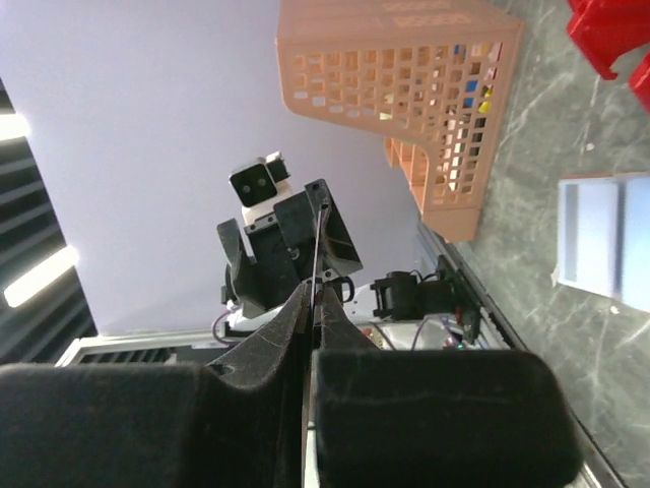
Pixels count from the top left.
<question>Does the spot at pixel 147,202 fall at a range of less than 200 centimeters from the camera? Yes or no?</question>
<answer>Yes.</answer>
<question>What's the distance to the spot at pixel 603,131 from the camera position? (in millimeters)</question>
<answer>329 millimeters.</answer>
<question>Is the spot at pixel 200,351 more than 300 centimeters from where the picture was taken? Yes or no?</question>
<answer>No.</answer>
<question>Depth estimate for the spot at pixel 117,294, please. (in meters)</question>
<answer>It's 1.049 meters away.</answer>
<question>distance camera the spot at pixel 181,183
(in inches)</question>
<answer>That's 36.1 inches.</answer>
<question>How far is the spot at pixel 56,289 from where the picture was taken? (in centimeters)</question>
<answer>About 315.2 centimeters.</answer>
